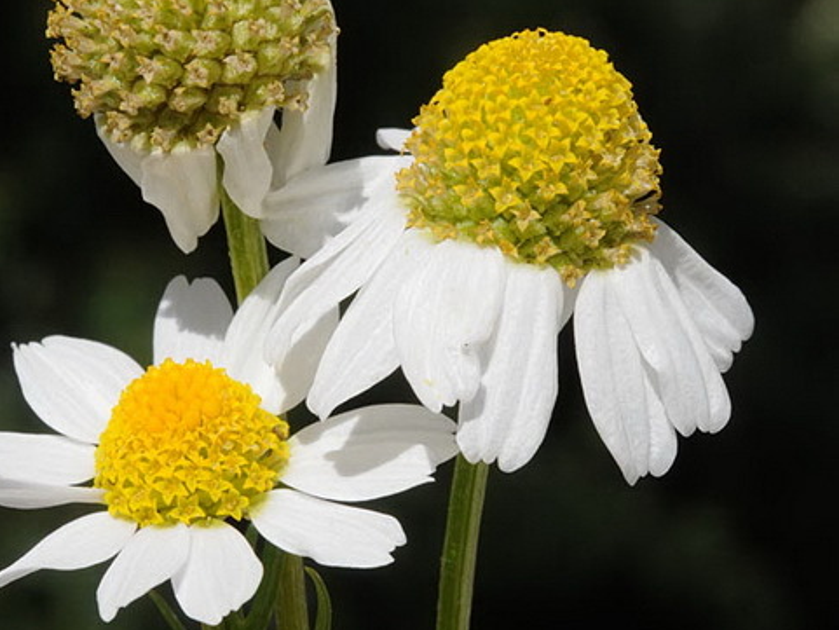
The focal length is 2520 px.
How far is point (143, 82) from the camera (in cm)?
13.6
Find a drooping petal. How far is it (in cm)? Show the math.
Pixel: (620, 383)
Opposite edges: (585, 278), (649, 473)
Span in pixels = √((649 - 585)² + (473 - 278)²) = 205 px
True span ≈ 1.1 cm
Distance from the camera = focal length × true span / span in pixels = 2520 × 1.1 / 205 = 13.5 cm
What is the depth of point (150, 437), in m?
0.141
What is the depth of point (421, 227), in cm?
14.1
